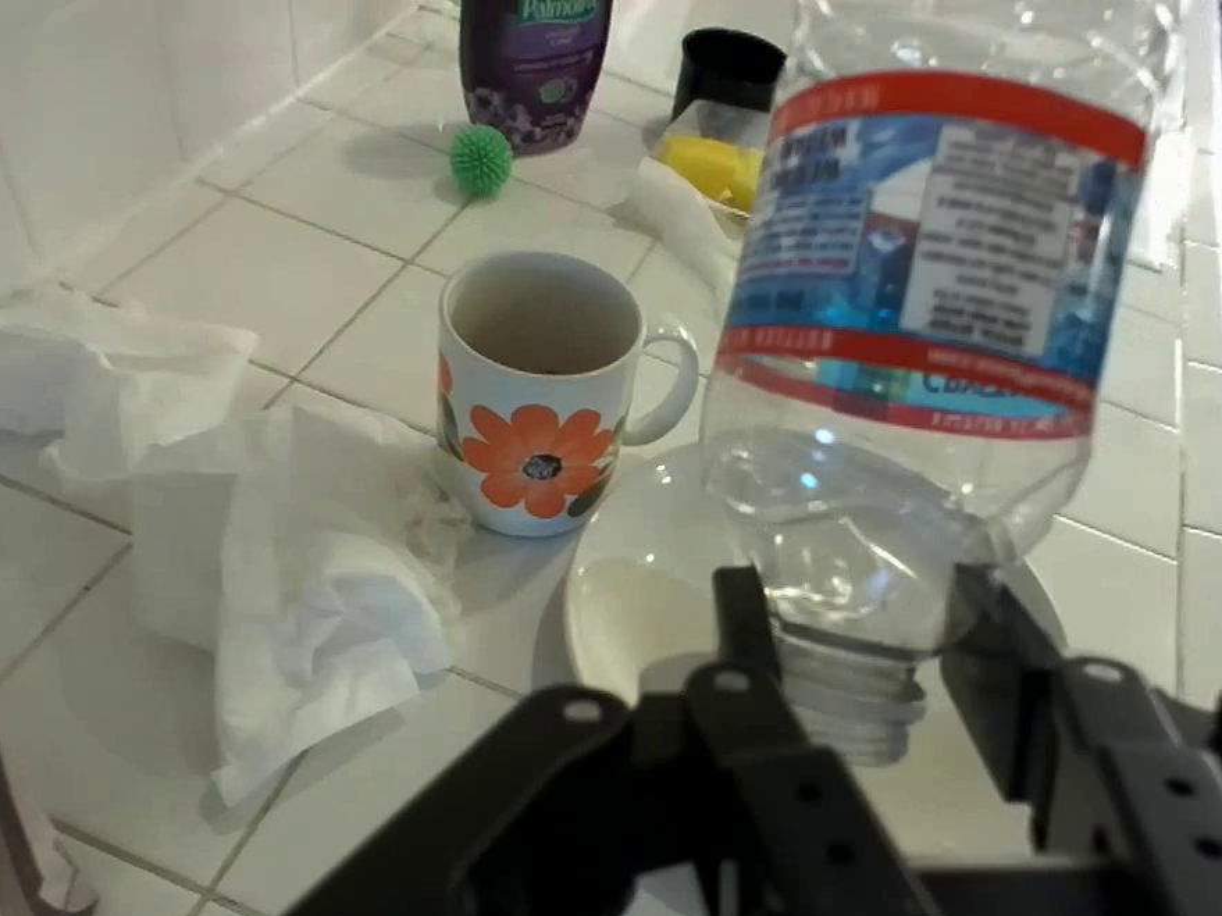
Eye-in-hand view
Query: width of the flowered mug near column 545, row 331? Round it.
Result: ~11 cm
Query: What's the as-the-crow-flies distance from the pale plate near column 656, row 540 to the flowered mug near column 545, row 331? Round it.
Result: ~10 cm
